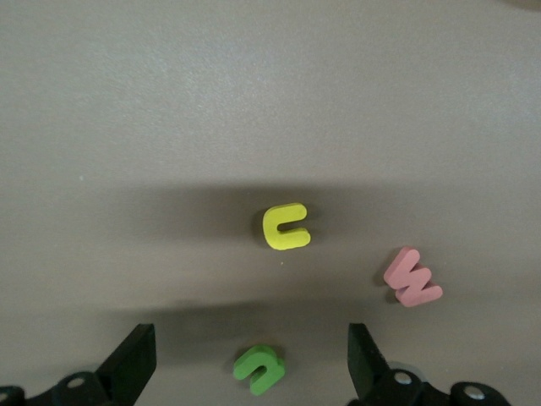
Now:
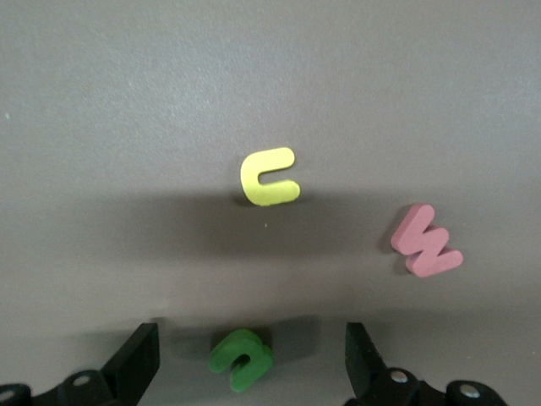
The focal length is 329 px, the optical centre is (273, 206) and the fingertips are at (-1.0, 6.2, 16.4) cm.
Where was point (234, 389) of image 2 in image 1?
[253, 393]
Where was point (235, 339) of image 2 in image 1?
[254, 353]
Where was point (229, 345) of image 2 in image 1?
[250, 357]
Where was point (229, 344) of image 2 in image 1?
[250, 357]
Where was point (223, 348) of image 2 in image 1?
[245, 359]
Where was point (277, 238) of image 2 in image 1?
[291, 273]
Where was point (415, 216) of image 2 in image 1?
[404, 258]
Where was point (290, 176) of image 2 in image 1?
[303, 226]
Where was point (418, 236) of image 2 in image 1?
[406, 274]
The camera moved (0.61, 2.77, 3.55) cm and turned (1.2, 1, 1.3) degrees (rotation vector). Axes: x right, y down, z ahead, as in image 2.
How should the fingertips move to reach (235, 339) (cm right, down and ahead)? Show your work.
In image 1: (254, 353)
Lens distortion: small
With the camera's turn undone = (254, 353) rotated by (-1.2, -1, -1.3) degrees = (251, 362)
Disparity in y = 362 − 339 = 23 px
Pixels from centre = 362 − 206 = 156 px
Depth = (focal length × move down − pixels from centre × move ahead) ÷ disparity = (329 × 2.77 − 156 × 3.55) ÷ 23 = (911.33 − 553.8) ÷ 23 = 357.53 ÷ 23 = 15.5 cm
Right of the camera = (x − centre x) × depth ÷ focal length = (235 − 273) × 15.5 ÷ 329 = -1.8 cm
Down from the camera = (y − centre y) × depth ÷ focal length = (339 − 206) × 15.5 ÷ 329 = 6.3 cm
Offset = (right, down, depth) − fingertips = (-1.8, 6.3, 15.5) − (-1.0, 6.2, 16.4) = (-0.8, 0.1, -0.9) cm
Would the fingertips close on that exact spot? yes
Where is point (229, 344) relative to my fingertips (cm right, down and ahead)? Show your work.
In image 1: (250, 357)
Lens distortion: small
With the camera's turn undone = (250, 357) rotated by (-1.2, -1, -1.3) degrees = (248, 366)
Disparity in y = 366 − 344 = 22 px
Pixels from centre = 366 − 206 = 160 px
Depth = (focal length × move down − pixels from centre × move ahead) ÷ disparity = (329 × 2.77 − 160 × 3.55) ÷ 22 = (911.33 − 568) ÷ 22 = 343.33 ÷ 22 = 15.6 cm
Right of the camera = (x − centre x) × depth ÷ focal length = (229 − 273) × 15.6 ÷ 329 = -2.1 cm
Down from the camera = (y − centre y) × depth ÷ focal length = (344 − 206) × 15.6 ÷ 329 = 6.5 cm
Offset = (right, down, depth) − fingertips = (-2.1, 6.5, 15.6) − (-1.0, 6.2, 16.4) = (-1.1, 0.3, -0.8) cm
Would the fingertips close on that exact spot? yes
